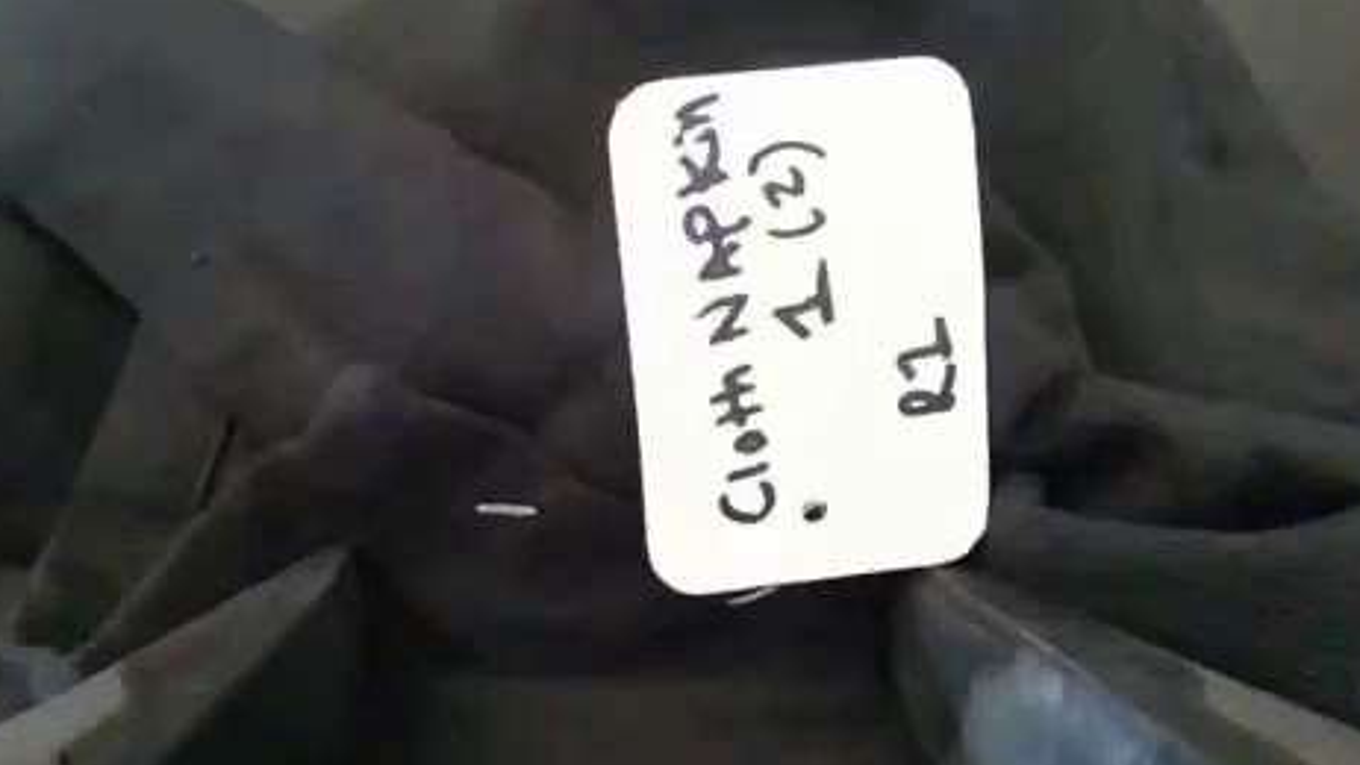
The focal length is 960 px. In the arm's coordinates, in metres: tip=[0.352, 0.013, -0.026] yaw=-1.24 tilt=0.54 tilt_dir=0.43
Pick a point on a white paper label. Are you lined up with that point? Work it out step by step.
White paper label: at (799, 328)
Where the gripper would land: (639, 598)
Gap right in the image ≈ 0.014 m
Gap up in the image ≈ 0.023 m
Image right, in the arm's axes = (cos(yaw), sin(yaw)) = (cos(-1.24), sin(-1.24)) = (0.325, -0.946)
Image up, in the arm's axes = (-sin(yaw), cos(yaw)) = (0.946, 0.325)
Move = gap right × image right + gap up × image up = 0.014 × (0.325, -0.946) + 0.023 × (0.946, 0.325) = (0.026, -0.006) m
New position = tip + move = (0.352, 0.013) + (0.026, -0.006) = (0.378, 0.007) m
Distance to move = √(0.026² + (-0.006)²) = 0.027 m
Lined up (within 0.02 m)? 0.027 ≥ 0.02, so no
